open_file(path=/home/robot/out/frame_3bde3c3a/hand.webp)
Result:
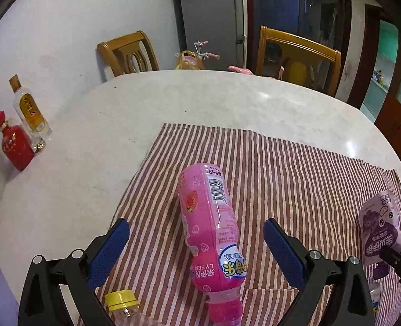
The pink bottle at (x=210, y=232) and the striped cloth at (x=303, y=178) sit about 17.3 cm from each other.
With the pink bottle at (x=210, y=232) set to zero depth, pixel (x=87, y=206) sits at 7.3 cm.
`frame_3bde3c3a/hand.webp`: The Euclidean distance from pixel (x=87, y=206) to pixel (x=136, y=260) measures 11.7 cm.
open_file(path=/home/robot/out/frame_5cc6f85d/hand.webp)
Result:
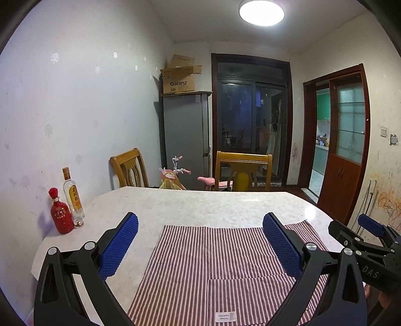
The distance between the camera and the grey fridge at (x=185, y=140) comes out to 192.9 cm.
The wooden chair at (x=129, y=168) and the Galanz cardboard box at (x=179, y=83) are 128.4 cm apart.
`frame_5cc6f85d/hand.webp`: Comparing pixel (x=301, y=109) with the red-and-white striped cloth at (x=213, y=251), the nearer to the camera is the red-and-white striped cloth at (x=213, y=251).
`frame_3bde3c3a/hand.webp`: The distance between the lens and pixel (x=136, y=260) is 15.2 cm.
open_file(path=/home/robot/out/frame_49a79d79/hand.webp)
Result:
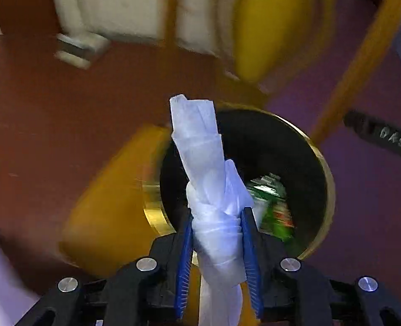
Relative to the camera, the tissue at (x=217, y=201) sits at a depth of 12.2 cm.
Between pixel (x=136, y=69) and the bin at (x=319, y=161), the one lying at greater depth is pixel (x=136, y=69).
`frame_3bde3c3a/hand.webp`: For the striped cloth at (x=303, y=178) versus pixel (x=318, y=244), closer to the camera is pixel (x=318, y=244).
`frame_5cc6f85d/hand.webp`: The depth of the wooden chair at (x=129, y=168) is 114.0 cm.
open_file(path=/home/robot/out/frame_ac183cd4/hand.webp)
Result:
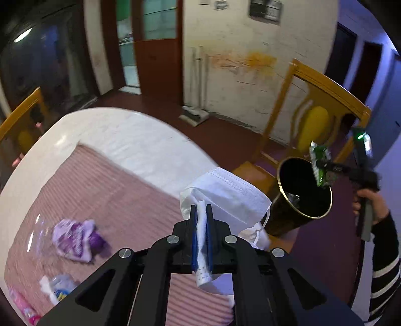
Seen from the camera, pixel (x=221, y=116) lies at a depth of 167.2 cm.
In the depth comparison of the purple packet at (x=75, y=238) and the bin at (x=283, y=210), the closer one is the purple packet.
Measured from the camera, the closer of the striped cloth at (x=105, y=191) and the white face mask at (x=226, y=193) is the white face mask.
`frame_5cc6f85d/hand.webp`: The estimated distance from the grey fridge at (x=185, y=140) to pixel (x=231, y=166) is 101.6 cm.
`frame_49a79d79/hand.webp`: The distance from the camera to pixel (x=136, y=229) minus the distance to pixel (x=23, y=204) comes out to -39.8 cm.
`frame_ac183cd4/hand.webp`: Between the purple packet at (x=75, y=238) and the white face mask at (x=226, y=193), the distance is 26.0 cm.
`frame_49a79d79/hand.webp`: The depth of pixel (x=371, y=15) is 205.3 cm.
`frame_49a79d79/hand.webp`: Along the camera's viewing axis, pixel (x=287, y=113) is 120.8 cm out.
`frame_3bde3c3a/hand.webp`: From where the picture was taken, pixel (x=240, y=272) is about 10.9 cm away.
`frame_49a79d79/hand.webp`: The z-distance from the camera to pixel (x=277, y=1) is 35.0 cm.
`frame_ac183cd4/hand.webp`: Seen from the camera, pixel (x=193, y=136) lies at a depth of 150.4 cm.
